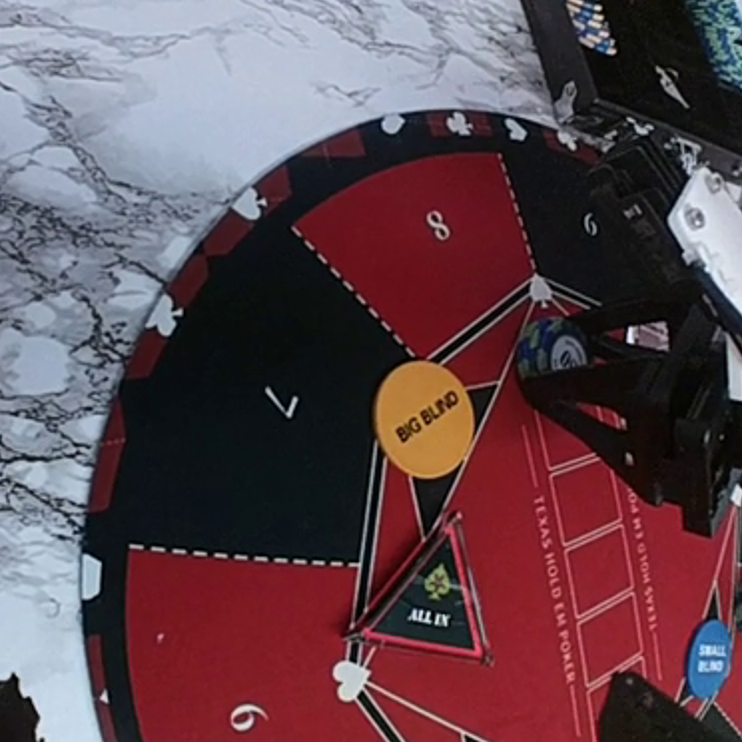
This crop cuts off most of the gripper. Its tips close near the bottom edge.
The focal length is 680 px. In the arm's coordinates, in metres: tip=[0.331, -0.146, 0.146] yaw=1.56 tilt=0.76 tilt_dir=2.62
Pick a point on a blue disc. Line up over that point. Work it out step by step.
Blue disc: pixel (711, 645)
Spot straight below the gripper: (144, 612)
Offset right in the image: about 0.320 m
Offset up in the image: about -0.056 m
Image right, in the arm's axes = (cos(yaw), sin(yaw)) = (cos(1.56), sin(1.56)) = (0.011, 1.000)
Image up, in the arm's axes = (-sin(yaw), cos(yaw)) = (-1.000, 0.011)
Move = offset right * image right + offset up * image up = 0.320 * (0.011, 1.000) + (-0.056) * (-1.000, 0.011) = (0.060, 0.319) m
Goal = tip + move = (0.331, -0.146) + (0.060, 0.319) = (0.391, 0.173) m
Distance to move = sqrt(0.060^2 + 0.319^2) = 0.325 m
Lined up to begin with (within 0.02 m)? 0.325 >= 0.02, so no
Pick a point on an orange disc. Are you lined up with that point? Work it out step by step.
Orange disc: pixel (423, 411)
Spot straight below the gripper: (144, 612)
Offset right in the image: about 0.114 m
Offset up in the image: about 0.076 m
Image right, in the arm's axes = (cos(yaw), sin(yaw)) = (cos(1.56), sin(1.56)) = (0.011, 1.000)
Image up, in the arm's axes = (-sin(yaw), cos(yaw)) = (-1.000, 0.011)
Move = offset right * image right + offset up * image up = 0.114 * (0.011, 1.000) + 0.076 * (-1.000, 0.011) = (-0.075, 0.115) m
Goal = tip + move = (0.331, -0.146) + (-0.075, 0.115) = (0.256, -0.031) m
Distance to move = sqrt((-0.075)^2 + 0.115^2) = 0.137 m
Lined up (within 0.02 m)? 0.137 >= 0.02, so no
